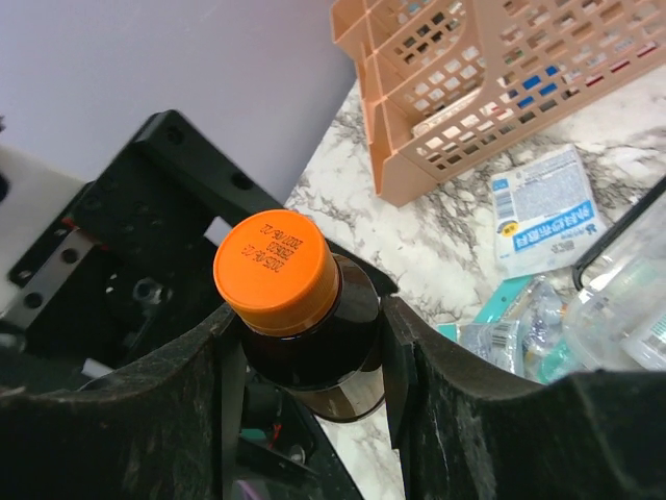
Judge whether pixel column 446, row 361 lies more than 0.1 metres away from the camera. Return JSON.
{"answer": false}
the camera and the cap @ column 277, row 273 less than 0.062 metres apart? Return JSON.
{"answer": false}
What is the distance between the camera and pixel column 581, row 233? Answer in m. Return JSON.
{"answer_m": 0.346}
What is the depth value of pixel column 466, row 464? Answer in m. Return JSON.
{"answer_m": 0.061}
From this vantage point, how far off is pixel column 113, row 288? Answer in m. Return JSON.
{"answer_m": 0.167}
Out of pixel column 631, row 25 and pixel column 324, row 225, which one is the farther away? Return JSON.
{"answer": "pixel column 324, row 225"}
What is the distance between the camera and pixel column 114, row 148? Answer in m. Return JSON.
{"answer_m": 0.575}
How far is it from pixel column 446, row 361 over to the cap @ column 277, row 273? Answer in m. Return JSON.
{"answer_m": 0.042}
